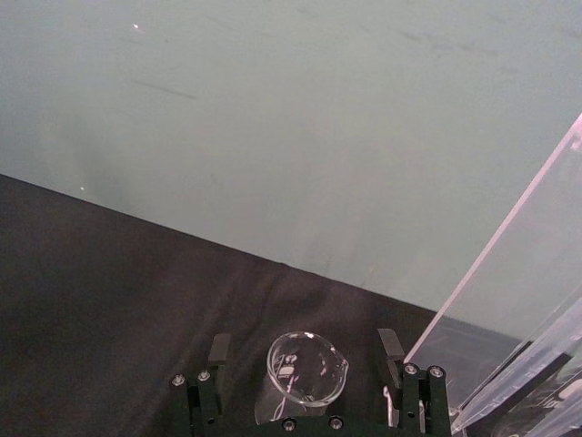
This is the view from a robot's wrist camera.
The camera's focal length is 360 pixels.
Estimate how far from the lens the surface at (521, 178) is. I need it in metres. 0.548 metres
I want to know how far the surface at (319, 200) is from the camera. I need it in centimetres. 67.2 centimetres
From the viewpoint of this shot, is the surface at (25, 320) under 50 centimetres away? Yep
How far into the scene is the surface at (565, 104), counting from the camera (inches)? 18.8 inches
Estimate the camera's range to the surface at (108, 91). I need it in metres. 0.639 metres
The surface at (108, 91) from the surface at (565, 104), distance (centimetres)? 71.9 centimetres
